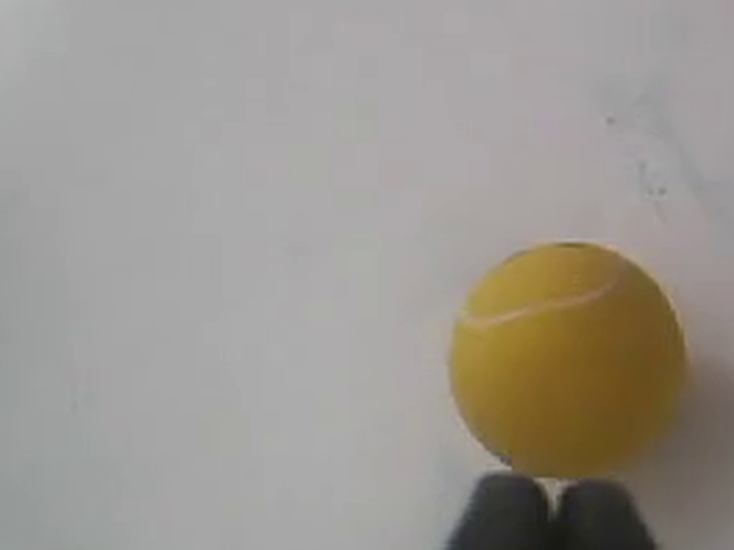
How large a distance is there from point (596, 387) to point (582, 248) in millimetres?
34

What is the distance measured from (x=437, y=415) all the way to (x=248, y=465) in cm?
5.7

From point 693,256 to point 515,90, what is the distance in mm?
81

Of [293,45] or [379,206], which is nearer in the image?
[379,206]

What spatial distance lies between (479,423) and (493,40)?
144mm

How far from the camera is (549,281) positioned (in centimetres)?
31.8

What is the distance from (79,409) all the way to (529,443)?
0.521 feet

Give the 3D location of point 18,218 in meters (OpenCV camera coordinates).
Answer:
(-0.112, -0.019, 0.465)

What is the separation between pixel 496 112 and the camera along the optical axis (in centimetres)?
41.1

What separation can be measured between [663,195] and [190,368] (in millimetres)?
148

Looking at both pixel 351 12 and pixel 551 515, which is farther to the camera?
pixel 351 12

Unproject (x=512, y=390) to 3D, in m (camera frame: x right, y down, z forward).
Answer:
(0.034, 0.027, 0.318)

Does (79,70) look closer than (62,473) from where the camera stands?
No

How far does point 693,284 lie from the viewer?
0.365 meters

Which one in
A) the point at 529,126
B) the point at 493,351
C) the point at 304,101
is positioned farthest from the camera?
the point at 304,101

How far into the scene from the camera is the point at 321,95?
1.440 feet

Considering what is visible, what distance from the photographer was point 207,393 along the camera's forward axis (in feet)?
1.349

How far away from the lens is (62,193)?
0.463 metres

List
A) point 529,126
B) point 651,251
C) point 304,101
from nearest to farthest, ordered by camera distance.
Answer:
point 651,251 < point 529,126 < point 304,101

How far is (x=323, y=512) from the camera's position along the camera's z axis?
38.2 centimetres

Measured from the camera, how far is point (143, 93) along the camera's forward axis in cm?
46.8

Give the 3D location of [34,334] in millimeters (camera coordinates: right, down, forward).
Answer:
(-101, 18, 443)

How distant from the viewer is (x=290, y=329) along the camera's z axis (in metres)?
0.409
